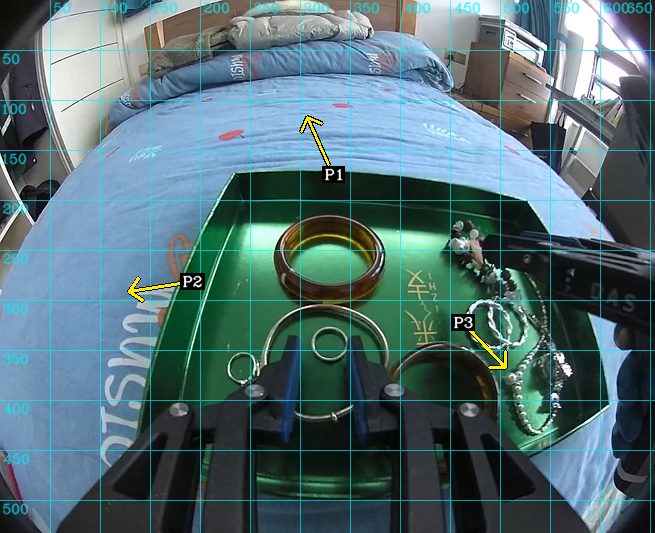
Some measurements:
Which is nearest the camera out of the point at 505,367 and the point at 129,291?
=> point at 505,367
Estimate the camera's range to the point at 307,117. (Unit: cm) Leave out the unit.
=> 38.3
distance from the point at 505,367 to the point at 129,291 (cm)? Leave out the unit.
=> 29.0
